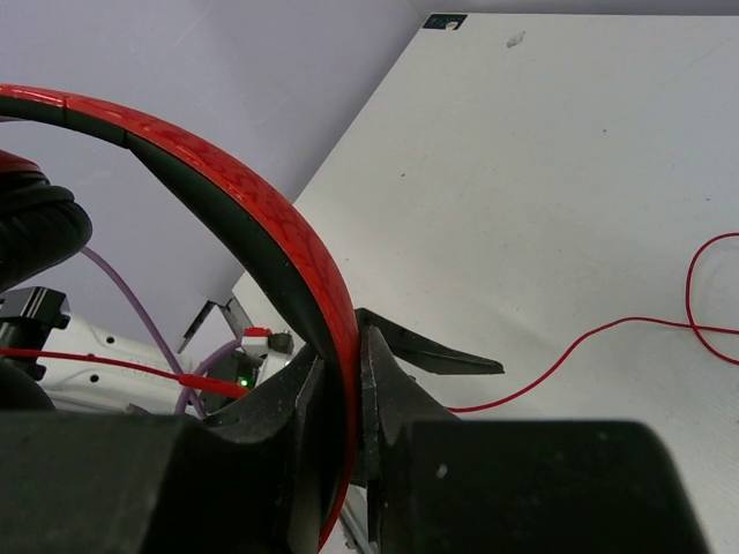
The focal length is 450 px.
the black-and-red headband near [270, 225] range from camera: 106 mm
